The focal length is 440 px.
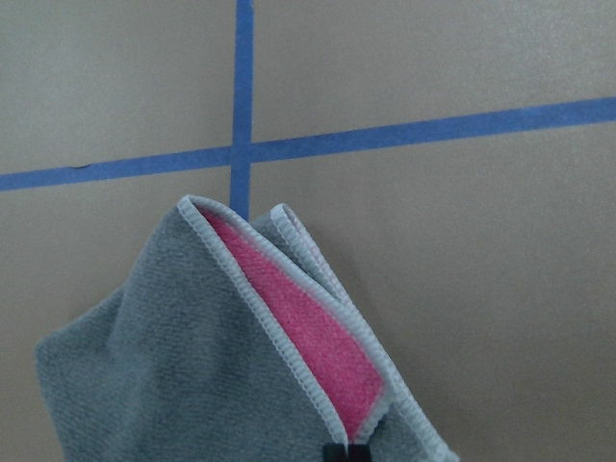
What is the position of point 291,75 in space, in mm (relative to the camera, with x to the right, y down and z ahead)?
(-8, -75, 217)

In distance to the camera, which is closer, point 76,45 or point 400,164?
point 400,164

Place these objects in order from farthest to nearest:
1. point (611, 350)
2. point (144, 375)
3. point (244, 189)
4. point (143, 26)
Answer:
point (143, 26), point (244, 189), point (144, 375), point (611, 350)

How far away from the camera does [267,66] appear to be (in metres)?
0.222

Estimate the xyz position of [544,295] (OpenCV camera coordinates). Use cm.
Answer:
(8.7, 2.5, 16.4)

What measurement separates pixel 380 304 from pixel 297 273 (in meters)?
0.036

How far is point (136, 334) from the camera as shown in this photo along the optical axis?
187mm

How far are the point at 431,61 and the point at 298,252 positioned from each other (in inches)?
4.13

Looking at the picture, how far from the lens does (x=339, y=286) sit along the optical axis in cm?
17.5

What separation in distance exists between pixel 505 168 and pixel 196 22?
0.177m

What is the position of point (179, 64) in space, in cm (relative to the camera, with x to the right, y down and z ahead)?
(-6.9, -8.9, 23.9)

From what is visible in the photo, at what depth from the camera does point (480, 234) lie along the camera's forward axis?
17.5 centimetres

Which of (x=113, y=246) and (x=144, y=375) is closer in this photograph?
(x=144, y=375)

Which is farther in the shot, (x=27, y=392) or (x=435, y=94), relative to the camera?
(x=27, y=392)

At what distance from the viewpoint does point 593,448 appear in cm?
14.9

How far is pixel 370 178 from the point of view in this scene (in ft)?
0.634

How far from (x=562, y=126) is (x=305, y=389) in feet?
0.472

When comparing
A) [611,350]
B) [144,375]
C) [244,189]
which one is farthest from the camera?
[244,189]

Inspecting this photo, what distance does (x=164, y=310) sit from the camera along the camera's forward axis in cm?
18.3

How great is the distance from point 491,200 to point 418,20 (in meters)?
0.092

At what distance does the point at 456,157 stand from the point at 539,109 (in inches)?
1.47

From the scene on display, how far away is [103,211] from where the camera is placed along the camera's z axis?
23.0 cm

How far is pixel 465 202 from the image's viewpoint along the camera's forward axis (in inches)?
7.07
